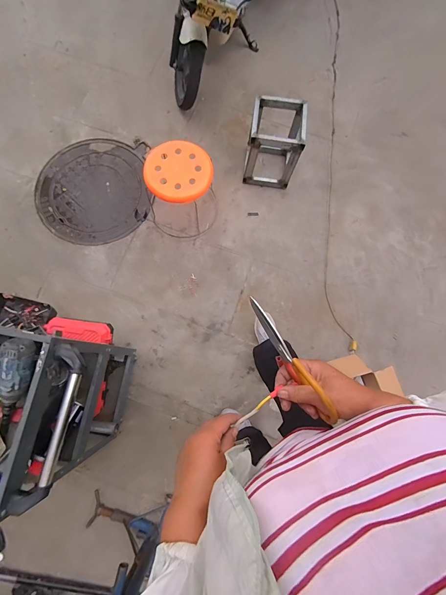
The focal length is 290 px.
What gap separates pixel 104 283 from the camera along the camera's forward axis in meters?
1.411

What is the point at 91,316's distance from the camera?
1342mm

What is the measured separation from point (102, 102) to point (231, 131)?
2.490 feet

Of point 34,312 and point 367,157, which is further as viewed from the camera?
point 367,157

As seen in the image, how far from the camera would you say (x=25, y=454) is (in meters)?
0.586

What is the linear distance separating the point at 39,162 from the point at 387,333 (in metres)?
2.011

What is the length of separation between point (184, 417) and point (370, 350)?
938 mm

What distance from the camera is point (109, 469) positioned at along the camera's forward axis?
4.046ft

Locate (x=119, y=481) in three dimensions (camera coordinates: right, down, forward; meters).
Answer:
(-0.439, 0.775, 1.235)

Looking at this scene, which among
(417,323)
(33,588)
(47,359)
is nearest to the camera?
(47,359)

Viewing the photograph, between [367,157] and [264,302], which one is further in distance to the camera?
[367,157]

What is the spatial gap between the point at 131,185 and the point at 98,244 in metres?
0.364

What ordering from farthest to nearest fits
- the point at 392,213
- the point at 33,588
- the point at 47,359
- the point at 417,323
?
the point at 392,213 → the point at 417,323 → the point at 33,588 → the point at 47,359

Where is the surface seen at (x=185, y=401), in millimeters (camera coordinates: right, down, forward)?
(-171, 471, 1318)

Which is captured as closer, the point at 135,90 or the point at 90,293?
the point at 90,293

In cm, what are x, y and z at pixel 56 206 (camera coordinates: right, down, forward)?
(-84.8, -46.6, 149.5)

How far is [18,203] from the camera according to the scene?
151.3 cm

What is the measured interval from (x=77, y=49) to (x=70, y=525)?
8.240 ft

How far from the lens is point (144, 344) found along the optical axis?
1.351 meters

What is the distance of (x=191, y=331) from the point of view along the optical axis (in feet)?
4.470

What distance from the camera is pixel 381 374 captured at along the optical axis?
1194mm

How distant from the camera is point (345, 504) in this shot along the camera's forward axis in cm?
20.7

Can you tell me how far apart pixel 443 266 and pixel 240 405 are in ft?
4.059
